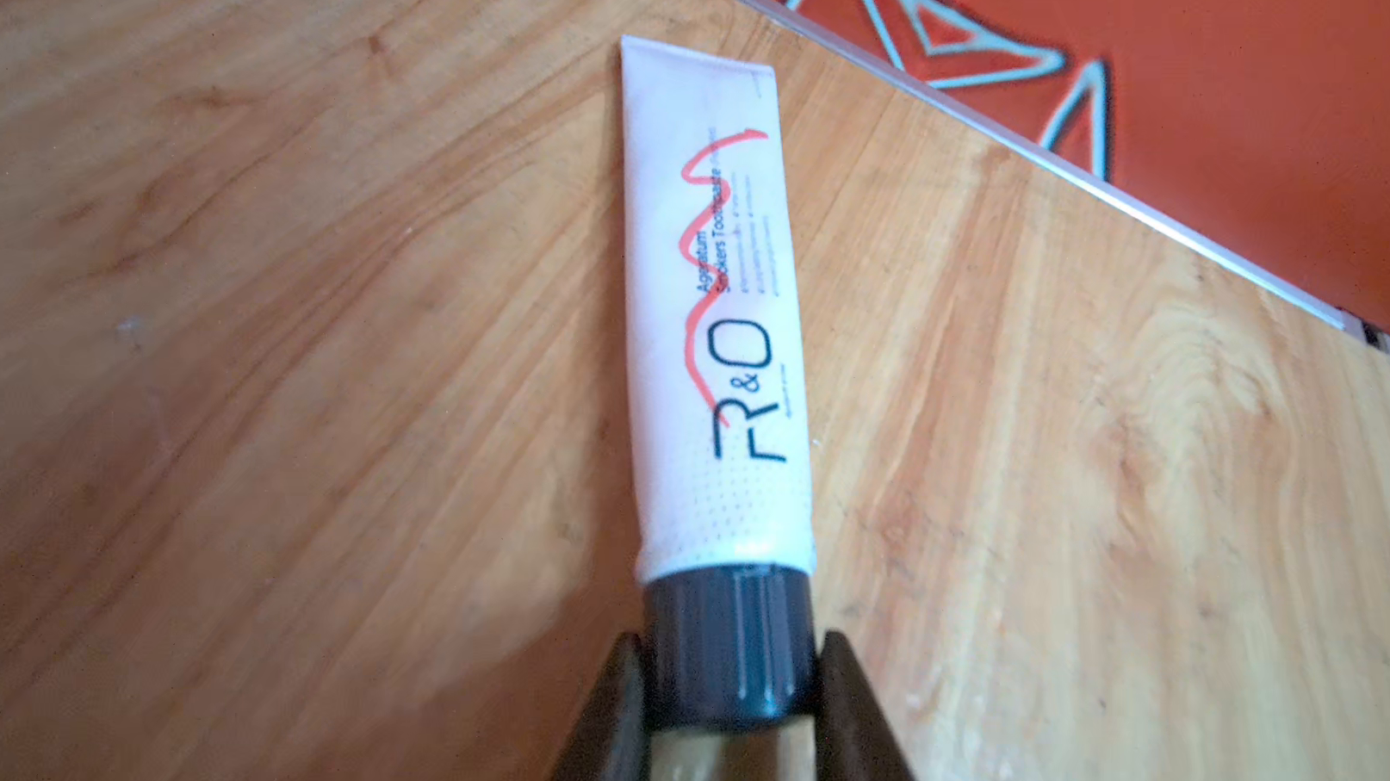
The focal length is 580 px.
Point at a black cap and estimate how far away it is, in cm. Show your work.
Position in the image: (729, 618)
Edges: (650, 652), (815, 643)
Apparent span = sqrt((815 - 650)**2 + (652 - 643)**2) = 165 px
True span ~ 2.5 cm
Distance = focal length * true span / apparent span = 580 * 2.5 / 165 = 8.8 cm
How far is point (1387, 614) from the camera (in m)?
0.148
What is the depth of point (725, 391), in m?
0.108
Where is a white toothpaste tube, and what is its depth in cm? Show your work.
Position in the image: (717, 378)
Edges: (630, 385), (803, 377)
Apparent span = sqrt((803 - 630)**2 + (385 - 377)**2) = 173 px
True span ~ 3.4 cm
Distance = focal length * true span / apparent span = 580 * 3.4 / 173 = 11.4 cm
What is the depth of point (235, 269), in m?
0.117
